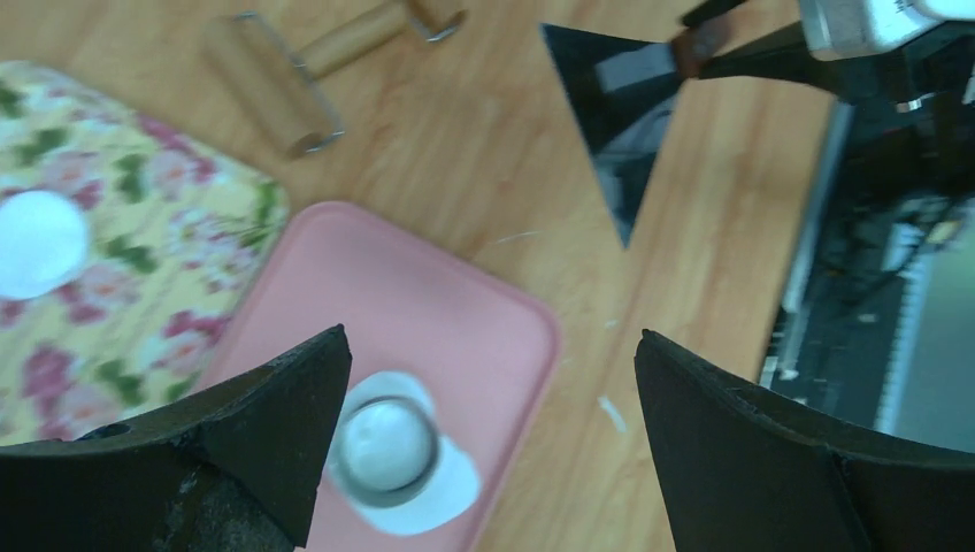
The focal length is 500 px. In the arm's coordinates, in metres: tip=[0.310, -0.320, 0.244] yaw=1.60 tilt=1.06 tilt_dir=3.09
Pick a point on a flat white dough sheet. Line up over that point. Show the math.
Flat white dough sheet: pixel (454, 493)
Going straight down, the gripper lands at: (450, 353)
Offset right in the image ≈ 0.005 m
Offset up in the image ≈ -0.101 m
Image right, in the arm's axes = (cos(yaw), sin(yaw)) = (cos(1.60), sin(1.60)) = (-0.029, 1.000)
Image up, in the arm's axes = (-sin(yaw), cos(yaw)) = (-1.000, -0.029)
Move = offset right × image right + offset up × image up = 0.005 × (-0.029, 1.000) + (-0.101) × (-1.000, -0.029) = (0.101, 0.008) m
Goal = tip + move = (0.310, -0.320) + (0.101, 0.008) = (0.411, -0.312) m
Distance to move = √(0.101² + 0.008²) = 0.101 m
Lined up to begin with (within 0.02 m)? 0.101 ≥ 0.02, so no
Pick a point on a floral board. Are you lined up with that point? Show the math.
Floral board: pixel (150, 265)
Going straight down, the gripper lands at: (450, 353)
Offset right in the image ≈ -0.210 m
Offset up in the image ≈ 0.057 m
Image right, in the arm's axes = (cos(yaw), sin(yaw)) = (cos(1.60), sin(1.60)) = (-0.029, 1.000)
Image up, in the arm's axes = (-sin(yaw), cos(yaw)) = (-1.000, -0.029)
Move = offset right × image right + offset up × image up = -0.210 × (-0.029, 1.000) + 0.057 × (-1.000, -0.029) = (-0.051, -0.212) m
Goal = tip + move = (0.310, -0.320) + (-0.051, -0.212) = (0.259, -0.532) m
Distance to move = √((-0.051)² + (-0.212)²) = 0.218 m
Lined up (within 0.02 m)? 0.218 ≥ 0.02, so no
